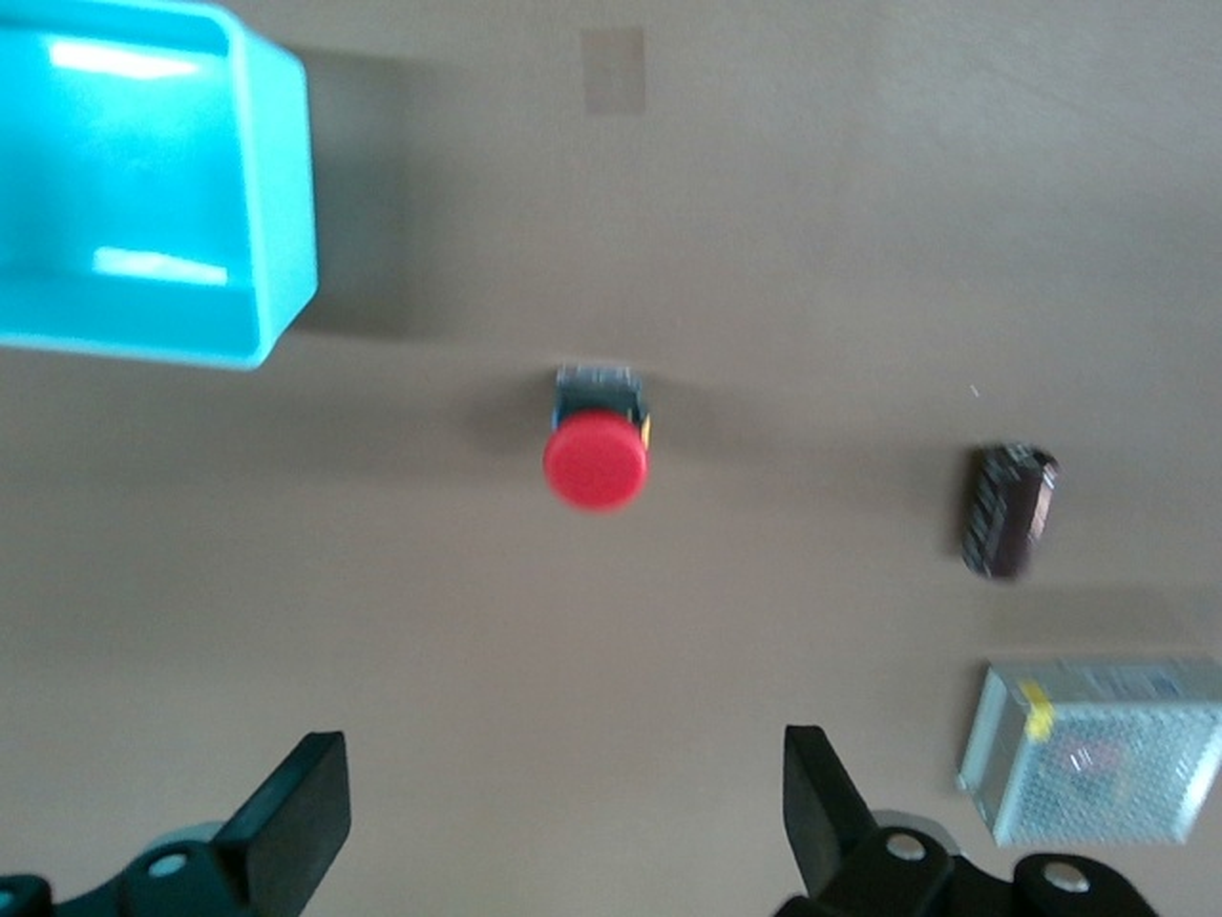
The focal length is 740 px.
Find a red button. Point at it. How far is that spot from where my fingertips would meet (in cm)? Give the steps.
Where the fingertips would meet: pixel (570, 746), depth ≈ 16.4 cm
Red button: pixel (596, 459), depth ≈ 28.0 cm
Ahead = object depth - fingertip depth = 28.0 - 16.4 = 11.6 cm
Right of the fingertips ≈ 0.3 cm
Down from the fingertips ≈ -6.5 cm
Total distance = √(ahead² + right² + down²) = √(11.6² + 0.3² + (-6.5)²) = 13.3 cm
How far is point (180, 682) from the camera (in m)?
0.414
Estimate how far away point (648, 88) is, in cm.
29.0
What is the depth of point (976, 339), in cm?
33.7
